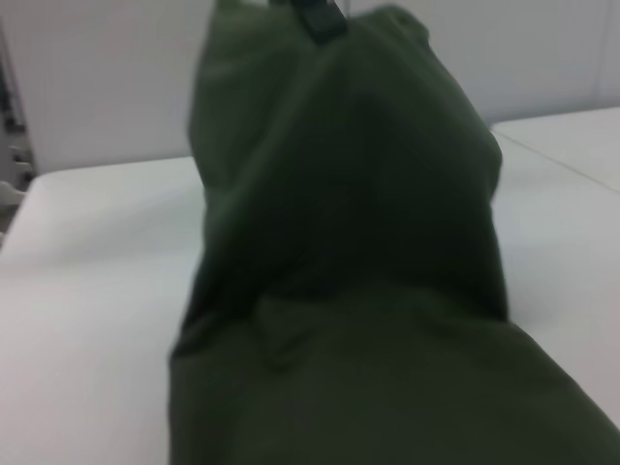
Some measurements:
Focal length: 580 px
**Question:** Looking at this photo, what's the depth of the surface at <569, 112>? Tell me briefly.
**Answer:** About 89.9cm.

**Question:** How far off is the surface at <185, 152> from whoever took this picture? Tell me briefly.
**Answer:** The depth is 76.3cm.

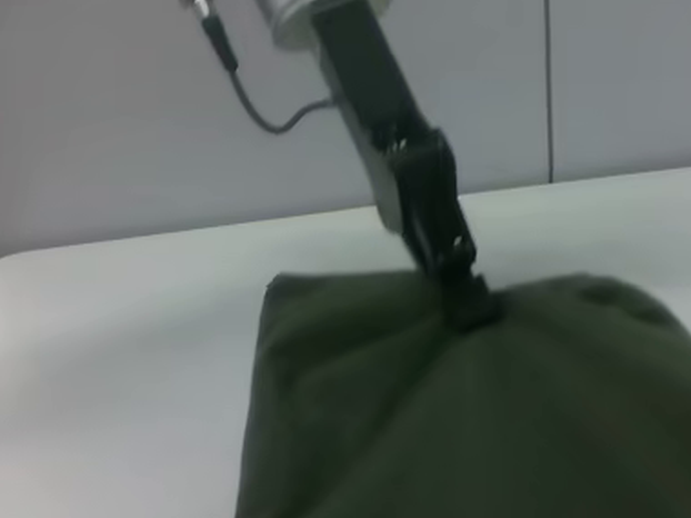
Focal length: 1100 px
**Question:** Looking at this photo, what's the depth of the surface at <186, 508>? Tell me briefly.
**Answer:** About 45.1cm.

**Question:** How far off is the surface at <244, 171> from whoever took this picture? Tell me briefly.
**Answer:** The depth is 76.4cm.

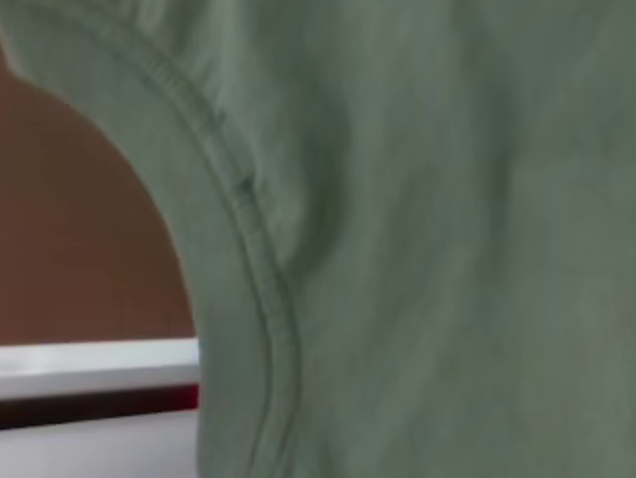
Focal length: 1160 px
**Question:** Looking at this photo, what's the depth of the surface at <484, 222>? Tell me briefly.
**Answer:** About 25.1cm.

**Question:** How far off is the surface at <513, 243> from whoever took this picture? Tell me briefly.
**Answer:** The depth is 24.7cm.

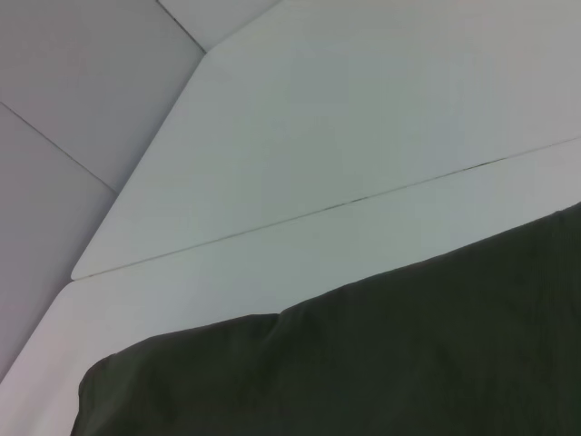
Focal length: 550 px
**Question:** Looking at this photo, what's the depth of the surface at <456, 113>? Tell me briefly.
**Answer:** About 46.5cm.

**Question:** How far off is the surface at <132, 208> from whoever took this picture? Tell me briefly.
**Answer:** The depth is 89.8cm.

